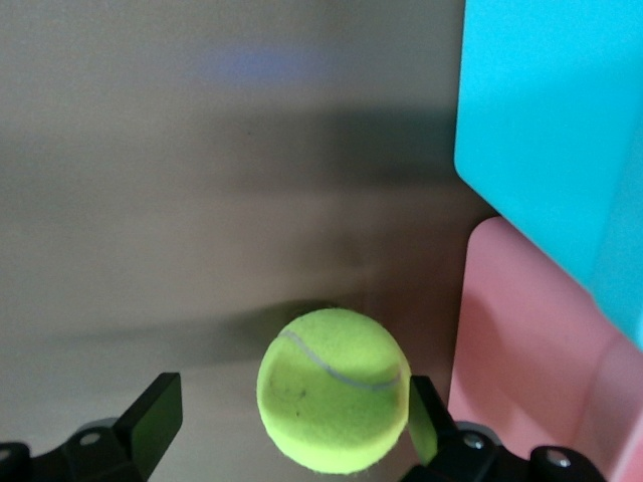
distance from camera to the spot at pixel x=297, y=201? A rough figure will do.
From the lens, the spot at pixel x=297, y=201 is about 6 inches away.
Farther one, the spot at pixel x=129, y=243 or the spot at pixel x=65, y=114?
Checking the spot at pixel x=129, y=243 against the spot at pixel x=65, y=114, the farther from the camera turns out to be the spot at pixel x=129, y=243.
Please tell me the depth of the spot at pixel x=304, y=384 as seen from the camera. A rough figure will do.
The spot at pixel x=304, y=384 has a depth from the camera of 6 inches.
